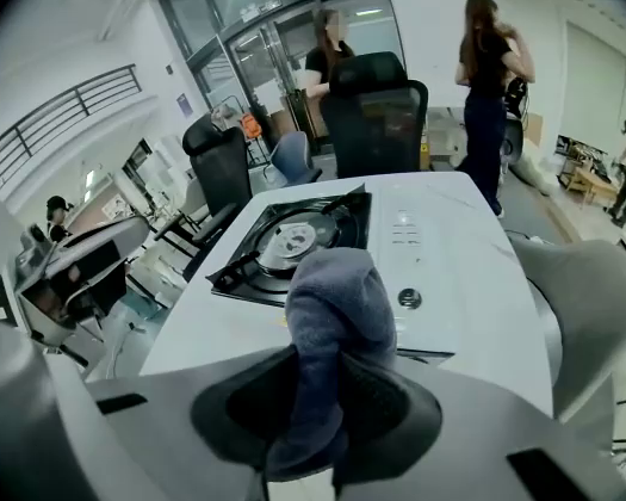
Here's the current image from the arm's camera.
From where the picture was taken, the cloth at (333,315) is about 91 mm away.
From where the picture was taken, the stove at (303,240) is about 263 mm away.
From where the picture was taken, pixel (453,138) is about 1687 mm away.
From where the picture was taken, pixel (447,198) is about 340 mm away.
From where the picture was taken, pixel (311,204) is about 305 mm away.
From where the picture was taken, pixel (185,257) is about 2172 mm away.
